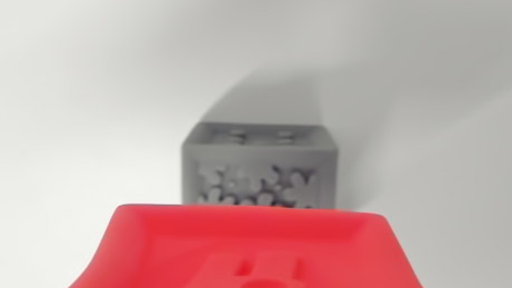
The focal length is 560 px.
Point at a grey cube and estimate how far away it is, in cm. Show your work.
Pixel: (236, 165)
Edges: (182, 162), (336, 167)
Size in pixels = √((336 − 182)² + (167 − 162)²) = 154 px
Physical size ≈ 5.3 cm
Distance = focal length × physical size ÷ size in pixels = 560 × 5.3 ÷ 154 = 19.3 cm
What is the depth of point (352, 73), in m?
0.235
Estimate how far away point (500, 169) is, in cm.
24.6
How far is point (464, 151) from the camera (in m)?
0.244
